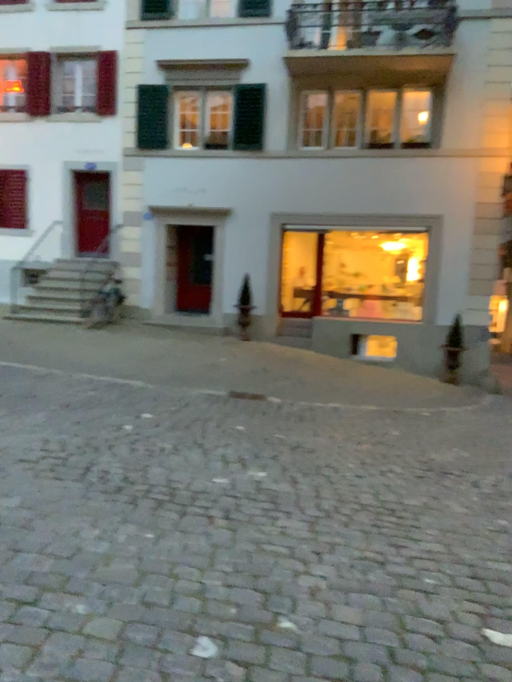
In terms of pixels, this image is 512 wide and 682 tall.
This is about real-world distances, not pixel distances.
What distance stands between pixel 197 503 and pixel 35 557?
1.07 m

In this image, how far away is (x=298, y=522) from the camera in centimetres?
330

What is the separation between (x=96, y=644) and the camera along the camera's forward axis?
1.99 metres

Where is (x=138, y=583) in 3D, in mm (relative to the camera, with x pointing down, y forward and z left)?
(1061, 2412, 493)

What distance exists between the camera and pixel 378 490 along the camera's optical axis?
405cm

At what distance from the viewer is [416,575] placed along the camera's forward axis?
9.20 ft

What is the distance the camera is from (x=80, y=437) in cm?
448

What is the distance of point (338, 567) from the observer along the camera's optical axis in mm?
2787

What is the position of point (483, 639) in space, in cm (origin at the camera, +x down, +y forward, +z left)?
(125, 233, -93)

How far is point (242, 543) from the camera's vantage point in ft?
9.57

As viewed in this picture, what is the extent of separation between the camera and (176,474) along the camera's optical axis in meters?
3.90

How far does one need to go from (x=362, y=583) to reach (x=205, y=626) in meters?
0.84

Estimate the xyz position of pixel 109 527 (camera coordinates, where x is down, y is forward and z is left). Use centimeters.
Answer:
(99, 291, 75)

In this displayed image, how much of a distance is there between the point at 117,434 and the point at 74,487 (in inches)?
50.8

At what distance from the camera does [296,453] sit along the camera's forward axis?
4.78m
